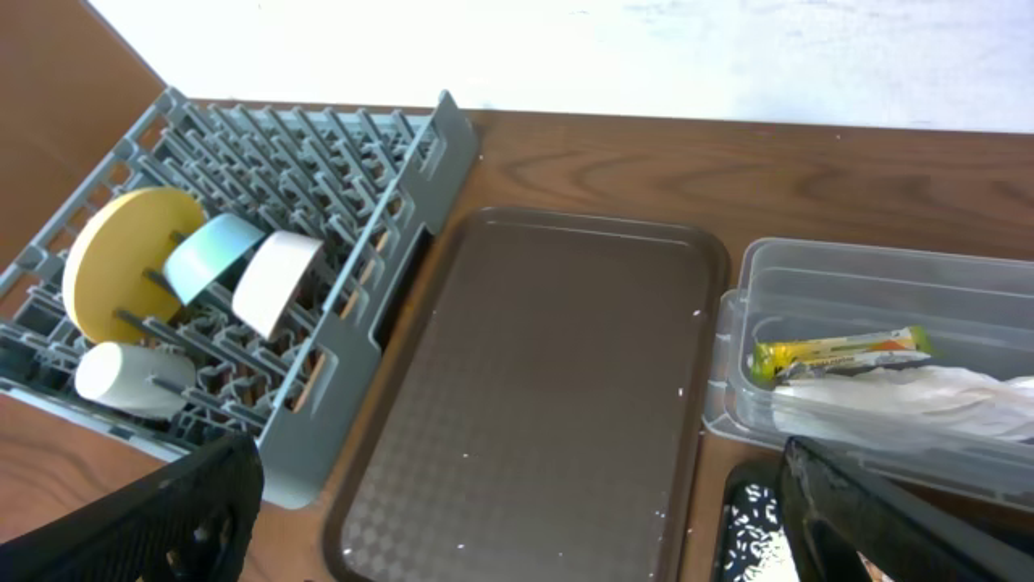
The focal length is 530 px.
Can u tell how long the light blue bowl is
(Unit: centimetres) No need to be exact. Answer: 10cm.
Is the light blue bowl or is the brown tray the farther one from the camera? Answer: The light blue bowl.
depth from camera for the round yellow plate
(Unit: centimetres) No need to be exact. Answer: 52cm.
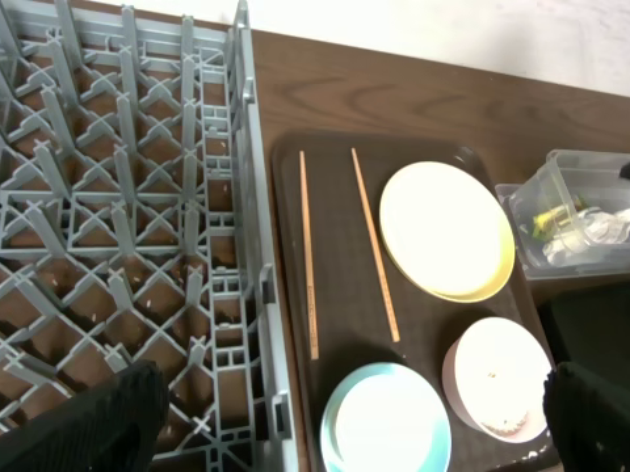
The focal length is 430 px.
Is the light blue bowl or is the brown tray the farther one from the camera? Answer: The brown tray.
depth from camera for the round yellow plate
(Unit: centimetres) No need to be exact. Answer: 53cm.
